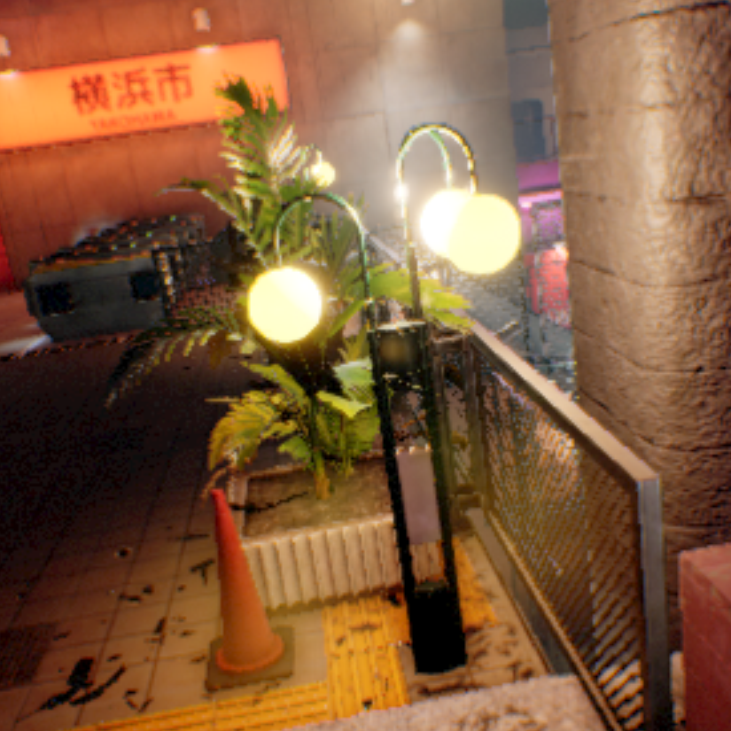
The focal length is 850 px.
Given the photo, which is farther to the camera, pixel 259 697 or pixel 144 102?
pixel 144 102

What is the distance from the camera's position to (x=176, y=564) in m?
5.09

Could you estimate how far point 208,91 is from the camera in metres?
19.5

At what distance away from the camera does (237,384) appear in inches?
355

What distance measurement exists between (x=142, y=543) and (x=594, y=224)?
11.1ft

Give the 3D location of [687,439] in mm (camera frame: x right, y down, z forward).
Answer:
(1549, 362, 4056)

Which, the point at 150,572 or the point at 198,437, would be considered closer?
the point at 150,572

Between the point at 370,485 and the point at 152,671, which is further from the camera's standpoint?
the point at 370,485

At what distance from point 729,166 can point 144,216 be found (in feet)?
59.1

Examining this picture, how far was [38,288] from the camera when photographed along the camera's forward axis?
12670 millimetres

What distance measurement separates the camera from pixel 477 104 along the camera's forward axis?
2031cm

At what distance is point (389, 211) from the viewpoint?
20702 millimetres

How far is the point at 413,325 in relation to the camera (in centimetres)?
334

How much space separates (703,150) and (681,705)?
2300 mm

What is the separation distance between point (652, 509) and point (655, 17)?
2264 mm

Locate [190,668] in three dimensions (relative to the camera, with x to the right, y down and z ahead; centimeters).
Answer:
(-83, 144, 401)

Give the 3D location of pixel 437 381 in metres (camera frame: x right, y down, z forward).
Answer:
(0.41, 0.09, 4.75)

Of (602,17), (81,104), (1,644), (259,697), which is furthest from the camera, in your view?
(81,104)

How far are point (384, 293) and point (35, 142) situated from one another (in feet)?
57.8

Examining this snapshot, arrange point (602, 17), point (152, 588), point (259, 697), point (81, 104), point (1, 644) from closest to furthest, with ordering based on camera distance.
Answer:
point (259, 697)
point (602, 17)
point (1, 644)
point (152, 588)
point (81, 104)

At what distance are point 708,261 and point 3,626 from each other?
410 centimetres

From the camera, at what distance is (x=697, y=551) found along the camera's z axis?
2.76 m

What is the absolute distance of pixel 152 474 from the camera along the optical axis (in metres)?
6.69
